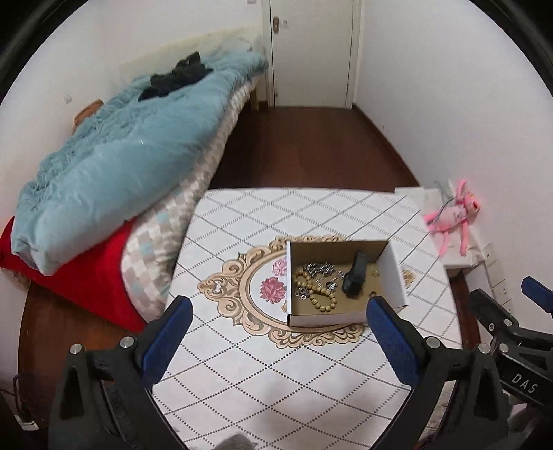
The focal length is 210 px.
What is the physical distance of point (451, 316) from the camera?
0.292 metres

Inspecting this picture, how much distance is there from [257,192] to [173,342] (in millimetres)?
447

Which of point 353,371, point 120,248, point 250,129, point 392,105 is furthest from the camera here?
point 250,129

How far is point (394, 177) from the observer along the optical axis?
1241 millimetres

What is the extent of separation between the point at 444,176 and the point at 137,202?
1.248m

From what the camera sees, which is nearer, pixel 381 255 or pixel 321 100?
pixel 381 255

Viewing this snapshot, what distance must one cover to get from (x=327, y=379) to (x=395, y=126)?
62.60 inches

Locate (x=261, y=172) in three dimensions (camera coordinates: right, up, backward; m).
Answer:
(-0.105, 0.387, -1.264)

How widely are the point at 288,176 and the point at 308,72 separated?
1.357 m

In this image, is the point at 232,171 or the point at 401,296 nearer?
the point at 401,296

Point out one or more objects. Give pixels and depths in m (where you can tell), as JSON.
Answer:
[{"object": "silver chain", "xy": [318, 268]}, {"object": "tabletop", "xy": [263, 374], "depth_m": 0.269}, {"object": "wooden bead bracelet", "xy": [316, 294]}, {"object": "black band", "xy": [354, 279]}, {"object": "open cardboard box", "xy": [342, 313], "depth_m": 0.259}]

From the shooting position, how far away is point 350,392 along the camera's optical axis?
9.57 inches

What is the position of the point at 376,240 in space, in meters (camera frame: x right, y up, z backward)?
(0.162, -0.008, -0.323)

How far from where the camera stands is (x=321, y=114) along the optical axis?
1832mm

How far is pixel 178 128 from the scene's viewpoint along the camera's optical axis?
474 millimetres

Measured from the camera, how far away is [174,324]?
86 millimetres

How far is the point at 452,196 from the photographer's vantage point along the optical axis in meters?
0.692

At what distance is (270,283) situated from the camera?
36.1cm
